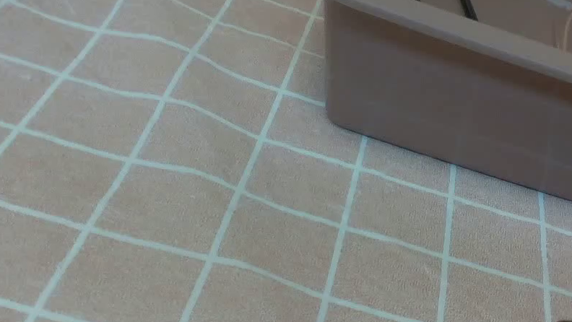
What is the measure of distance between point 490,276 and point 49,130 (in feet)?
0.65

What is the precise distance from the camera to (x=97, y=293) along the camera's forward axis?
23.5 centimetres

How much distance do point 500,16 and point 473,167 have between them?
182 mm

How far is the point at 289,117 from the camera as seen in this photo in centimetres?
32.4

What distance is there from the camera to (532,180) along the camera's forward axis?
0.31 meters

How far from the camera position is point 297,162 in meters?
0.30

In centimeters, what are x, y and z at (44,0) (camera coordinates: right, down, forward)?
(-12.0, -8.0, 35.0)

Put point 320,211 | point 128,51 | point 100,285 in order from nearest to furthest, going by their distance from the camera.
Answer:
point 100,285 → point 320,211 → point 128,51

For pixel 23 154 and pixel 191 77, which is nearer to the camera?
pixel 23 154

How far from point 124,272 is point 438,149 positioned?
15.6 cm

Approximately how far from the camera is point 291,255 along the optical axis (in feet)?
0.86

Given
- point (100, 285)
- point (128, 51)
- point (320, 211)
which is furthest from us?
point (128, 51)

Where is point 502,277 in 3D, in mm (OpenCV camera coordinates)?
(94, 51, 273)

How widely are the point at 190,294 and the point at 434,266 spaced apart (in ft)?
0.34

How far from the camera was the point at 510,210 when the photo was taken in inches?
11.99

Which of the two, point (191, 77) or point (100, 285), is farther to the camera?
point (191, 77)

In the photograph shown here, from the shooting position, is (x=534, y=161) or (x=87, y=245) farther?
(x=534, y=161)

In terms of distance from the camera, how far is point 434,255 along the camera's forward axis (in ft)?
0.90

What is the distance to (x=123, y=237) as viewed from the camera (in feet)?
0.83

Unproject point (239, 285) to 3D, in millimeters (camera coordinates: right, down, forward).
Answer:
(-18, 47, 248)

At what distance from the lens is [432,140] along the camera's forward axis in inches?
12.09

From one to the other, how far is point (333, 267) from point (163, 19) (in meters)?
0.17

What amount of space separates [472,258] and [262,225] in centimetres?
9.3
